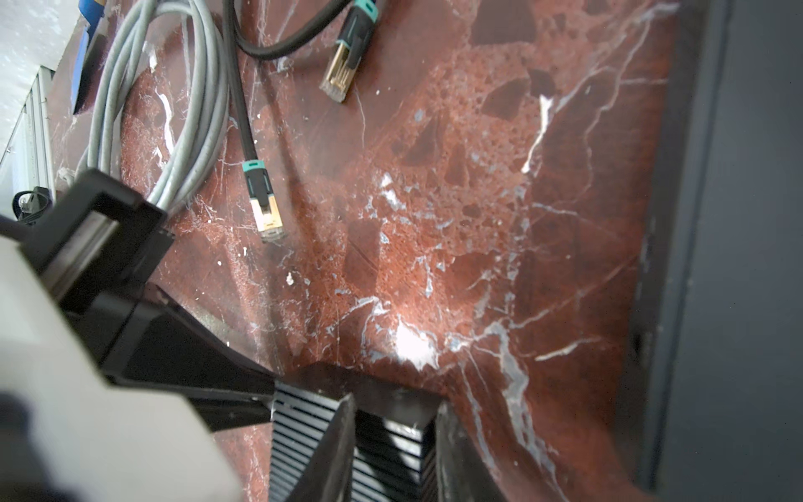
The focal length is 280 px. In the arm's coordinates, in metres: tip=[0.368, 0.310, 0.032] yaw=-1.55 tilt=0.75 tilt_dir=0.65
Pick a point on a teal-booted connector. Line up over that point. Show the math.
Teal-booted connector: pixel (260, 190)
Spot straight below the gripper: (388, 414)
Gap right in the picture ≈ -0.075 m
Gap up in the picture ≈ 0.086 m
Picture right, in the arm's axes = (cos(yaw), sin(yaw)) = (cos(-1.55), sin(-1.55)) = (0.021, -1.000)
Picture up, in the arm's axes = (-sin(yaw), cos(yaw)) = (1.000, 0.021)
Move = gap right × picture right + gap up × picture up = -0.075 × (0.021, -1.000) + 0.086 × (1.000, 0.021) = (0.084, 0.077) m
Target = tip + move = (0.368, 0.310) + (0.084, 0.077) = (0.452, 0.387) m
Length of the move = √(0.084² + 0.077²) = 0.114 m
Lined up to begin with (within 0.02 m)? 0.114 ≥ 0.02, so no
